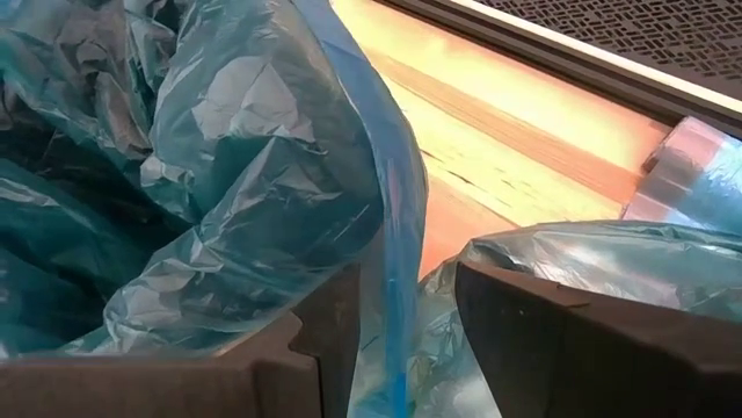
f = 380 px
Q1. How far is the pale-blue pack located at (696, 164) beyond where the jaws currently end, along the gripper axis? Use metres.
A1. 0.178 m

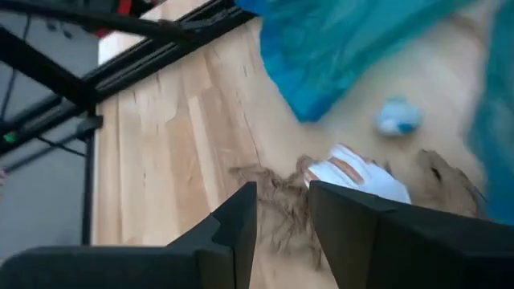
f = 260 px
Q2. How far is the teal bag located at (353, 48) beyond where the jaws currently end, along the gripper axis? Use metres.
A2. 0.183 m

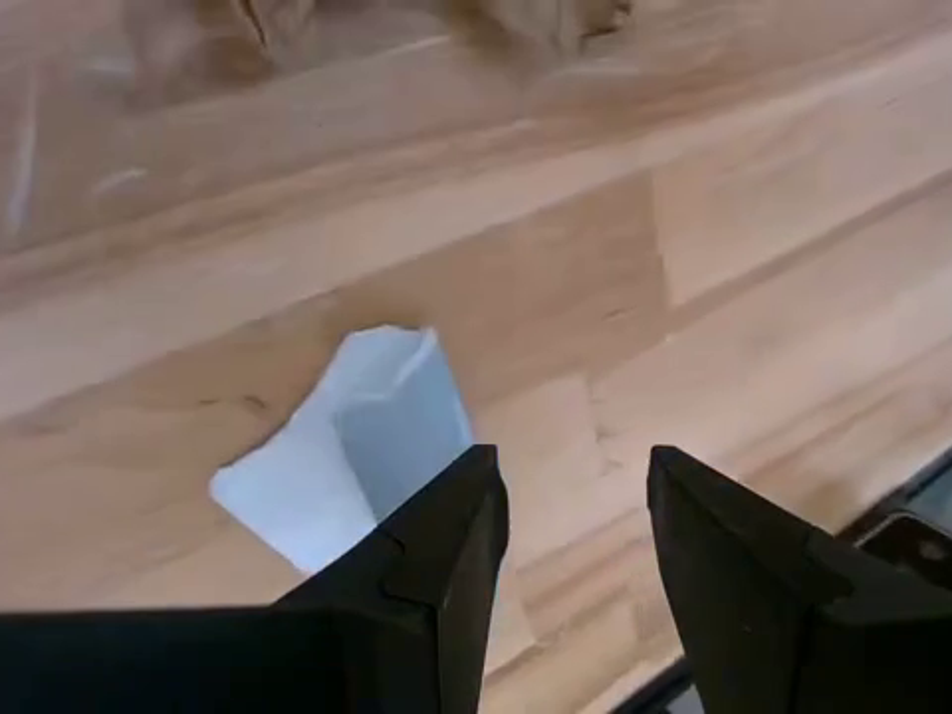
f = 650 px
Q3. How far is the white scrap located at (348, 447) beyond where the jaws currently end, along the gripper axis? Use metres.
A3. 0.040 m

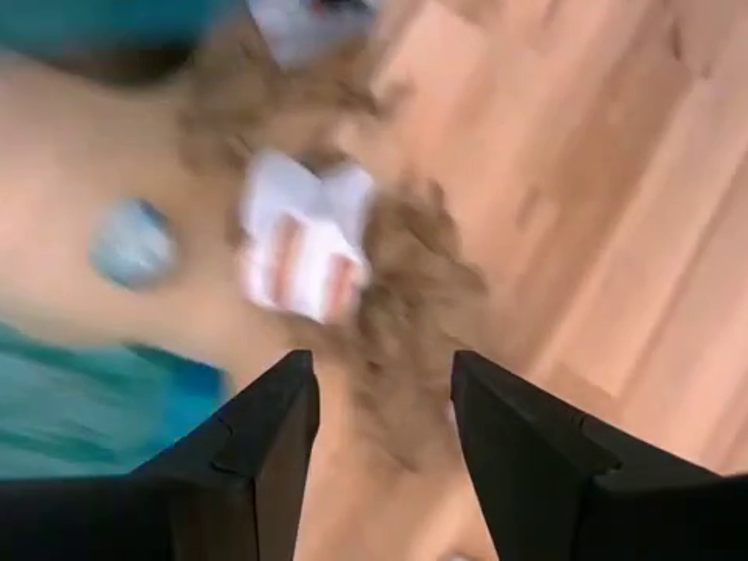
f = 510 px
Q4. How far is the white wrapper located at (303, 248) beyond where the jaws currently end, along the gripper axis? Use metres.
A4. 0.138 m

